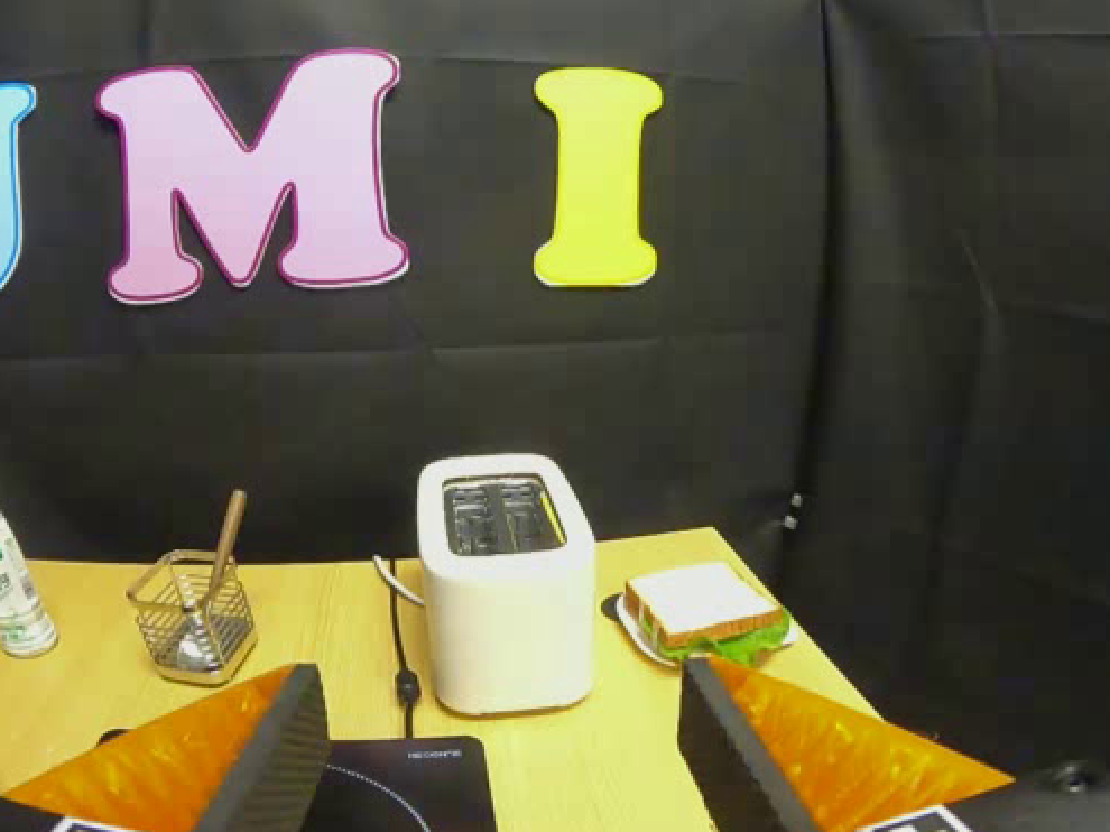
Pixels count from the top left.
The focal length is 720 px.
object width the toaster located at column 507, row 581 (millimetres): 123
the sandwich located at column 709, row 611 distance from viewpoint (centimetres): 56.6
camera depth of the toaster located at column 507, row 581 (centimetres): 47.9
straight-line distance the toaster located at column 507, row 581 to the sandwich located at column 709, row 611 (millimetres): 209
